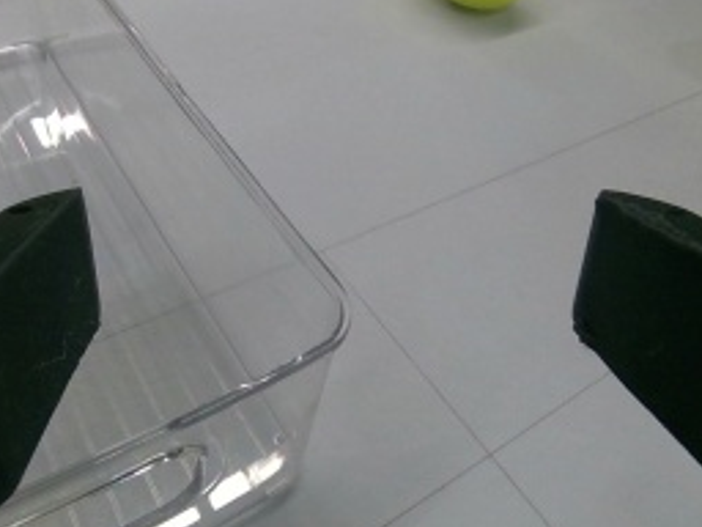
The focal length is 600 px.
Input: How much distance separates the camera from the spot at (538, 174)? (in meters)
Output: 0.275 m
Input: Guess how far the spot at (12, 297) is from the lens. (in meters)
Output: 0.072 m
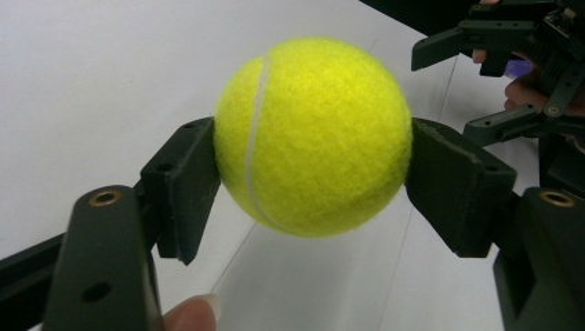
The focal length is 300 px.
Input: How much distance separates the camera from the spot at (231, 17)? (in meters)
Output: 0.295 m
Input: Guess how far the spot at (534, 98) is from the lens. (in meters)
Output: 0.237 m
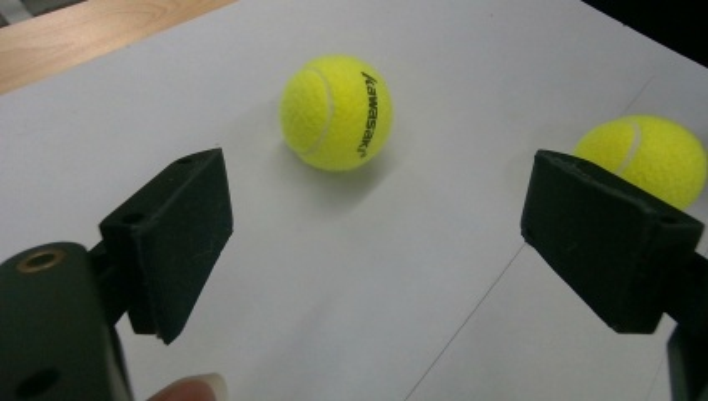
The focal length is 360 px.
Input: How much distance separates the camera from the spot at (657, 189)? (in meters)
Output: 0.196 m
Input: Guess how far the spot at (428, 368) is from the lens. (in meters)
Output: 0.181 m
